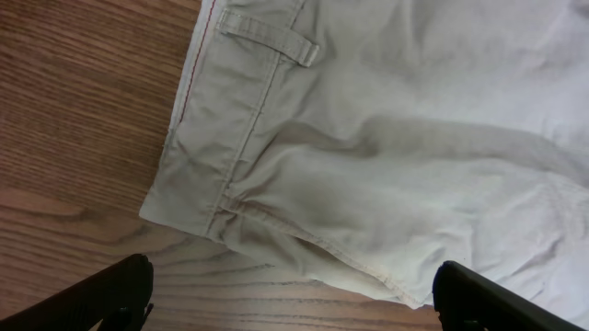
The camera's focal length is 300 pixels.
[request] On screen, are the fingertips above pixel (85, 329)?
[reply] Yes.
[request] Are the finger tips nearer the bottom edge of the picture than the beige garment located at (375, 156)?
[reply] Yes.
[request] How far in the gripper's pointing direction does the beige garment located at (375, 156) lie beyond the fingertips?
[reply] 9.7cm.
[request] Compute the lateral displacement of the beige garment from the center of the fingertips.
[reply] Right: 4.9cm.
